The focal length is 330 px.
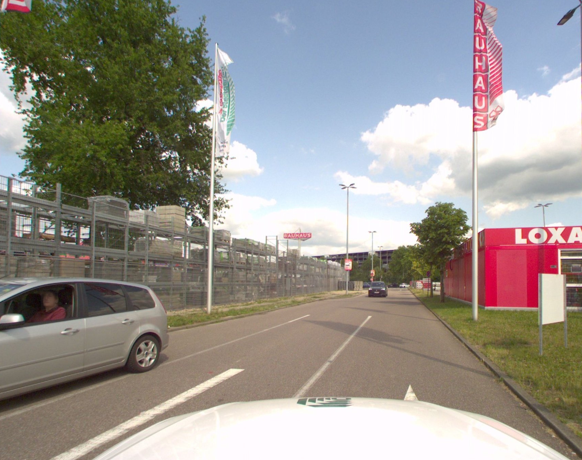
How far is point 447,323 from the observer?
10976 millimetres

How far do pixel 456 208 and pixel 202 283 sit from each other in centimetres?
1630

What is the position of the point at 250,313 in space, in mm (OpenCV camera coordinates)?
(-1872, 4012, 15839)

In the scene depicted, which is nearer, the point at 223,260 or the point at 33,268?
the point at 33,268

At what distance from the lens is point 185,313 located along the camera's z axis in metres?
14.1

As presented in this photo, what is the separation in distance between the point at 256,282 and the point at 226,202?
6.88 metres

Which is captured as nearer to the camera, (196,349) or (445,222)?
(196,349)

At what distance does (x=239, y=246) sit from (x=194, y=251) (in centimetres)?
593

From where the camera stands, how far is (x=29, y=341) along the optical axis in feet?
13.5

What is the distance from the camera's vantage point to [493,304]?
1352 cm

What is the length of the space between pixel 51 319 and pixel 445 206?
20590 millimetres

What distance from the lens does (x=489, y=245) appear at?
14.0 metres

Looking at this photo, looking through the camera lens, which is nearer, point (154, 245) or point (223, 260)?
point (154, 245)

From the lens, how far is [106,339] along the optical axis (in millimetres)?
4997

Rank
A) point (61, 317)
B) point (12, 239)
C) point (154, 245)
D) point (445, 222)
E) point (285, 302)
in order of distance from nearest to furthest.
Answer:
point (61, 317), point (12, 239), point (154, 245), point (445, 222), point (285, 302)

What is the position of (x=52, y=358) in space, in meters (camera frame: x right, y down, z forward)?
(-2.99, 1.62, 4.30)

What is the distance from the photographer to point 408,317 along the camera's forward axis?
13363 millimetres

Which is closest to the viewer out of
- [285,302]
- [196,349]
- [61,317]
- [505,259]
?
[61,317]

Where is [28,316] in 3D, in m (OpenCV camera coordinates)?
(-3.08, 1.03, 4.13)

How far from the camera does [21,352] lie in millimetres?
4033

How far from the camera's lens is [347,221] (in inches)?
1473

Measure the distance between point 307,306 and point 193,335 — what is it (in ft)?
39.3

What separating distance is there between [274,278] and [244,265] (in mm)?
5600
